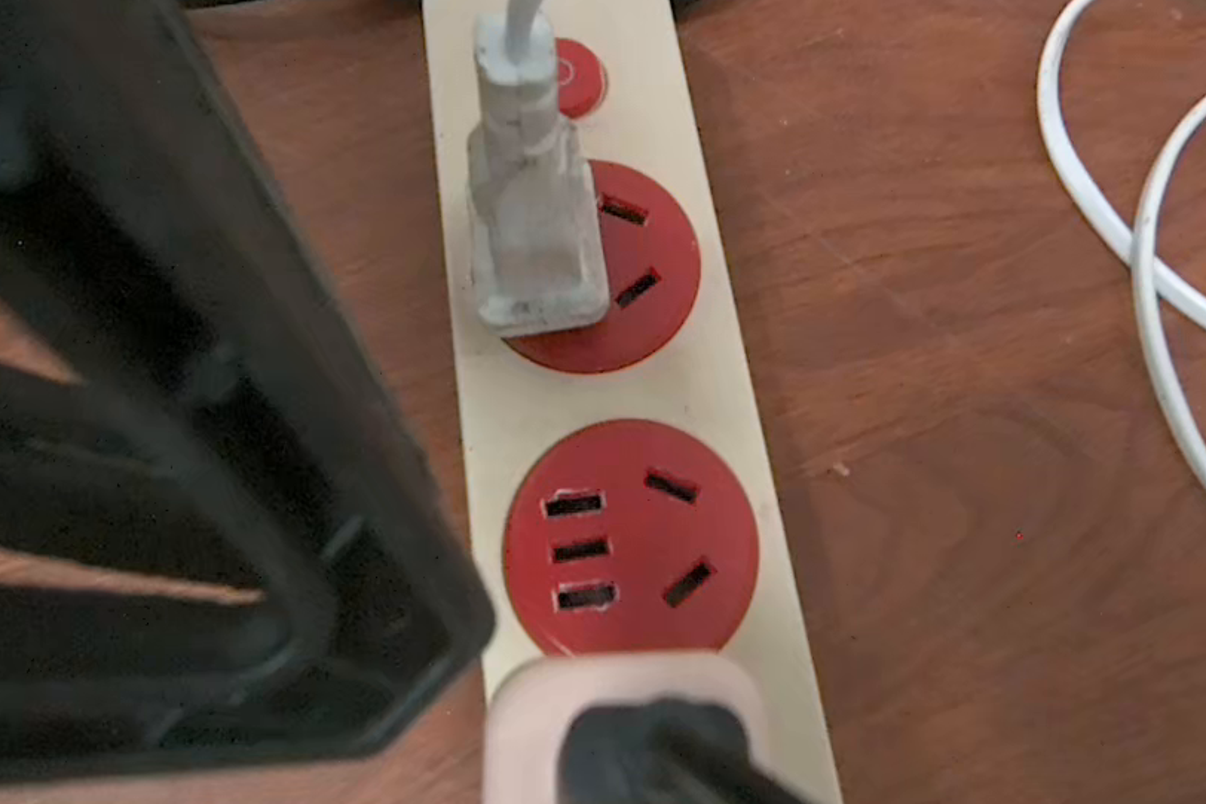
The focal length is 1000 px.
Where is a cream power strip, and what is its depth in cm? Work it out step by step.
Location: (617, 550)
Opposite edges: (460, 425), (748, 364)
Size in the image = √((748 - 460)² + (425 - 364)²) = 294 px
Actual size ≈ 4.5 cm
Depth = focal length · actual size / size in the image = 1000 · 4.5 / 294 = 15.3 cm
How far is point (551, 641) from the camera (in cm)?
13.6
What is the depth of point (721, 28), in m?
0.209
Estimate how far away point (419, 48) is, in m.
0.203
